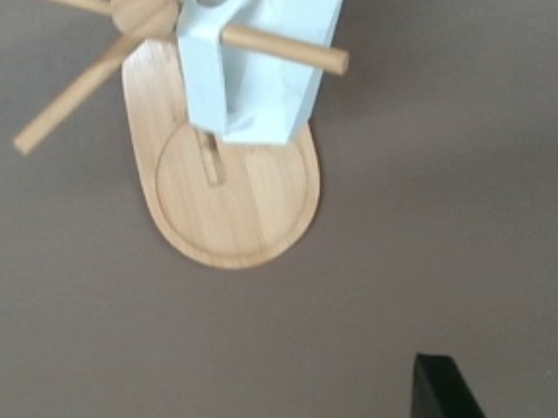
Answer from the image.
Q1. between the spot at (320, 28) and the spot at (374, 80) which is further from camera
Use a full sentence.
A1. Checking the spot at (320, 28) against the spot at (374, 80), the farther from the camera turns out to be the spot at (374, 80).

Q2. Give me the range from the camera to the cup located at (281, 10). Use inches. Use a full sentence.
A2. The distance between the lens and the cup located at (281, 10) is 12.8 inches.

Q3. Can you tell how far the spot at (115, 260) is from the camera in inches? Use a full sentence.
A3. The spot at (115, 260) lies at roughly 23.8 inches from the camera.

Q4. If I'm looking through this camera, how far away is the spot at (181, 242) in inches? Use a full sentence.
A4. The spot at (181, 242) appears at a camera distance of 23.3 inches.

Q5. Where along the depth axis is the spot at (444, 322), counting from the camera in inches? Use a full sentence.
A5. The distance from the camera to the spot at (444, 322) is 24.5 inches.

